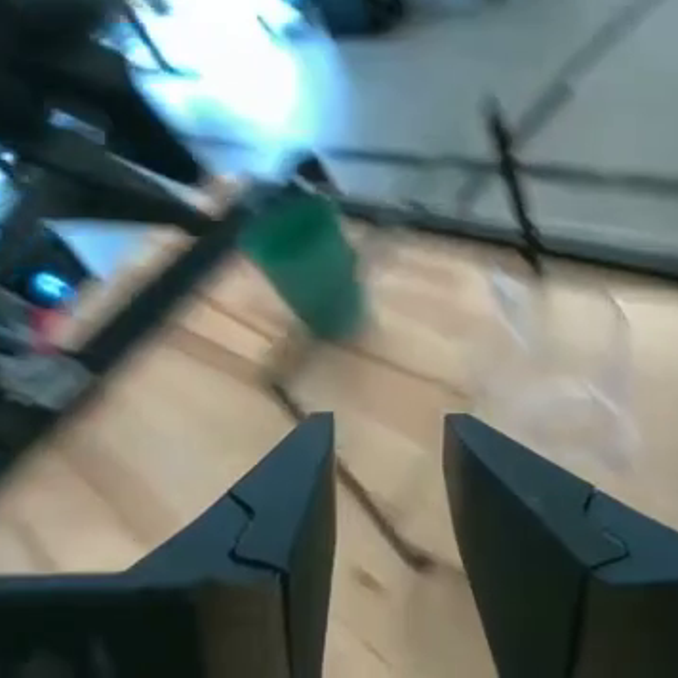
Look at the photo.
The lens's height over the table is 34.5 cm.
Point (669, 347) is 4.6 cm above the table.
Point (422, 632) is 0.0 cm above the table.
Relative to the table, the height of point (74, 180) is 26.0 cm.
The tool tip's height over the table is 25.8 cm.
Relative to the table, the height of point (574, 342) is 4.5 cm.
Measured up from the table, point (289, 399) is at 0.0 cm.
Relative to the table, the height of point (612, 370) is 4.8 cm.
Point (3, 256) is 26.0 cm above the table.
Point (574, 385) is 5.1 cm above the table.
